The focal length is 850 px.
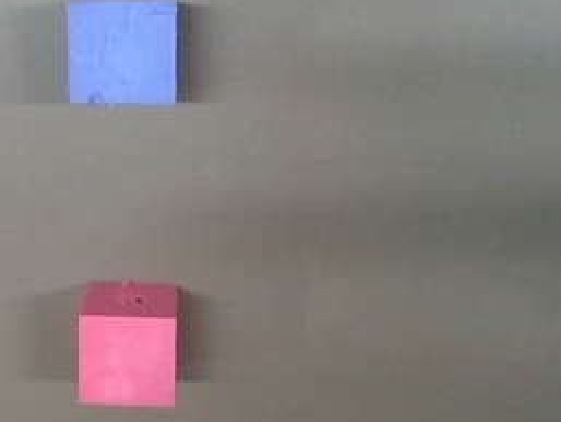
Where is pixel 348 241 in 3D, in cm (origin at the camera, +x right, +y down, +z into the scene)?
(4.3, 2.0, 57.5)

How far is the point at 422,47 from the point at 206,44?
136 mm

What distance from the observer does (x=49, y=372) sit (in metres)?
0.573

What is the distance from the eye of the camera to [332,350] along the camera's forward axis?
59.3 cm

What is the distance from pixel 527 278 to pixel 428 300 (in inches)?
2.60

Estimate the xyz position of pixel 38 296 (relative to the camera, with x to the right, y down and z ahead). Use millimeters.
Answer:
(-164, 58, 558)

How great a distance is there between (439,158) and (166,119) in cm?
17.8

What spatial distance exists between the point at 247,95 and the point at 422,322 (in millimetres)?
195

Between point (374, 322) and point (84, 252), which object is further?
point (374, 322)

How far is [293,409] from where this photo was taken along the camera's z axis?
0.601 metres

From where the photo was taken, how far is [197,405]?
23.30 inches

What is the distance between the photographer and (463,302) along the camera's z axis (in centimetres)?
59.5

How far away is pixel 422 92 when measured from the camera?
55.6cm

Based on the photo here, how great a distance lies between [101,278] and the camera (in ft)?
1.839

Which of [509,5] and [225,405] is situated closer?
[509,5]

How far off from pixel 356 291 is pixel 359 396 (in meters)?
0.077

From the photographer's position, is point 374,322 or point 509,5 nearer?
point 509,5

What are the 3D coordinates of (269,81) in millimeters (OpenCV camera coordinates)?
(-8, -82, 542)

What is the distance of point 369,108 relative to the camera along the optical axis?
0.554 metres

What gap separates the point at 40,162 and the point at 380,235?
229mm

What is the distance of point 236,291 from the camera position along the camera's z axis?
0.575 meters
